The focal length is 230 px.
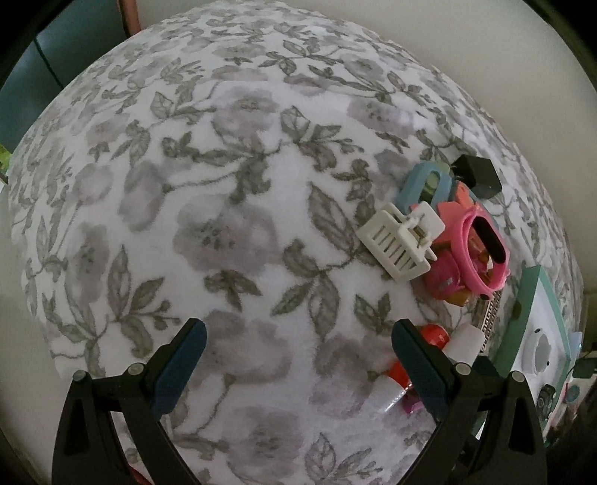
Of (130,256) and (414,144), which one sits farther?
(414,144)

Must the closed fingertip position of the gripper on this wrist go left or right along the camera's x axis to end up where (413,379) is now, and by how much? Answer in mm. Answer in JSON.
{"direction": "right", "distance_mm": 51}

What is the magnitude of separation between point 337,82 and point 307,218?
0.182 m

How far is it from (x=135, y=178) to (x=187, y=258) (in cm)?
9.4

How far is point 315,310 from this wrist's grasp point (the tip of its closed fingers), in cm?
2.3

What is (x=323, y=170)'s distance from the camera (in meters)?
0.173

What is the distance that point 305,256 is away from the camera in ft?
0.514

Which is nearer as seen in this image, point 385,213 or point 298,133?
point 385,213

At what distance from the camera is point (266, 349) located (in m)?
0.140

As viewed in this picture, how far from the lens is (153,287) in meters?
0.139

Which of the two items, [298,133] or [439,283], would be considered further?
[298,133]

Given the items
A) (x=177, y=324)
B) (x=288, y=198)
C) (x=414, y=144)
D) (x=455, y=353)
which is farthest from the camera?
(x=414, y=144)

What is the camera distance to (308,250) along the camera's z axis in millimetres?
158

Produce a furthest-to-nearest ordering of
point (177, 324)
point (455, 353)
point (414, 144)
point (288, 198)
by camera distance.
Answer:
1. point (414, 144)
2. point (288, 198)
3. point (177, 324)
4. point (455, 353)

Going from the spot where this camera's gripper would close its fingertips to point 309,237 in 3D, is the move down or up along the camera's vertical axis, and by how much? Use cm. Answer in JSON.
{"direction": "up", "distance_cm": 4.8}

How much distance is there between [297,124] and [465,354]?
0.726ft

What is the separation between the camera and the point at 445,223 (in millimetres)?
152

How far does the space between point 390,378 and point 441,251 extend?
97 millimetres

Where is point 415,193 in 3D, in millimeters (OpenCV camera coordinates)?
(94, -50, 161)

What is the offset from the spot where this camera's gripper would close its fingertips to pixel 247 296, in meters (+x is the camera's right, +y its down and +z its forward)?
(-0.033, -0.009, 0.016)

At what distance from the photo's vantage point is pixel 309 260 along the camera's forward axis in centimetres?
15.6

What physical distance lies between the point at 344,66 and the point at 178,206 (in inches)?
10.44

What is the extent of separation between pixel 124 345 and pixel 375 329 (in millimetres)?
187

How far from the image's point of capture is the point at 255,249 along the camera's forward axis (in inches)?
6.05

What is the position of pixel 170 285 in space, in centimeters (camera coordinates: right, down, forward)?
(-8.8, 2.0, 14.1)

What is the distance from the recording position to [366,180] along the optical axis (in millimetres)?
177

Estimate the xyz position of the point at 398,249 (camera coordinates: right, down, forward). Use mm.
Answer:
(66, -4, 140)
